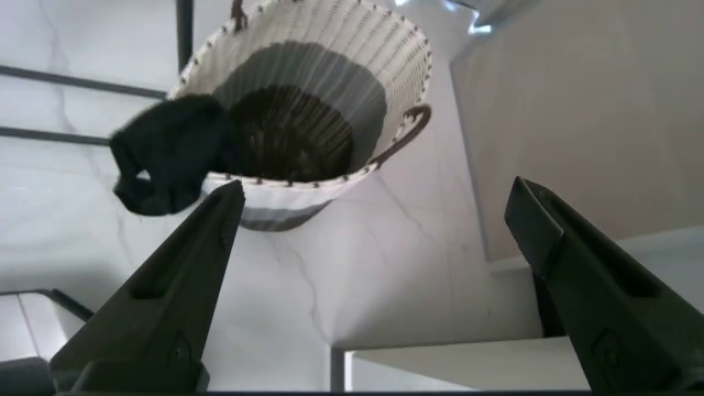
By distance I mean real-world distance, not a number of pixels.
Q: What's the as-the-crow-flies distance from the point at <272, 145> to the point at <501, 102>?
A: Approximately 776 mm.
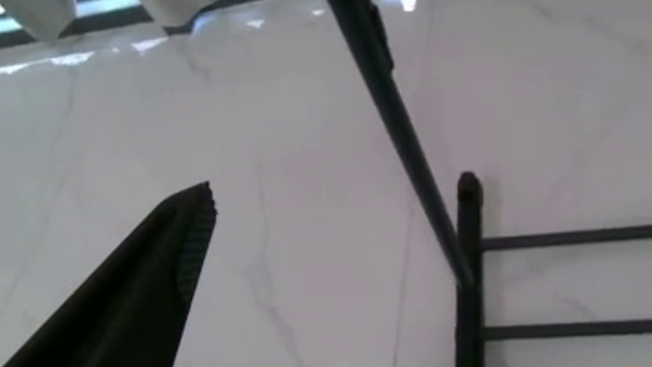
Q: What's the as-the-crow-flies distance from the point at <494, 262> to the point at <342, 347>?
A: Approximately 264 mm.
